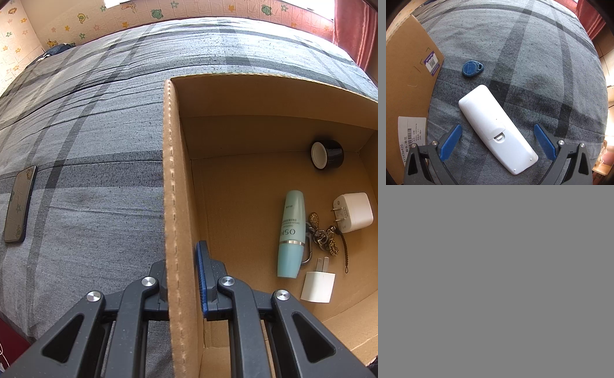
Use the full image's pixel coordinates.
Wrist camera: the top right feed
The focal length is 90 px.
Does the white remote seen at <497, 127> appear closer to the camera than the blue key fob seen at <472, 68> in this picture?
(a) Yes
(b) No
(a)
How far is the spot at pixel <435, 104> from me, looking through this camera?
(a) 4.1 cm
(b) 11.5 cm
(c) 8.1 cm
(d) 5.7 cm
(b)
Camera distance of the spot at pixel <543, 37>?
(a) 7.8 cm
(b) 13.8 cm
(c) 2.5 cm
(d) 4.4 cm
(b)
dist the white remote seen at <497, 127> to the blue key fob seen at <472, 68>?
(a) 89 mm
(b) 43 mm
(a)
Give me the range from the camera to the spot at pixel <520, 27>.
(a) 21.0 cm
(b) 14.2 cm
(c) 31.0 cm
(b)
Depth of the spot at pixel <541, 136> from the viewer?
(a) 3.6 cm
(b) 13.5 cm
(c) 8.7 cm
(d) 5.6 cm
(c)
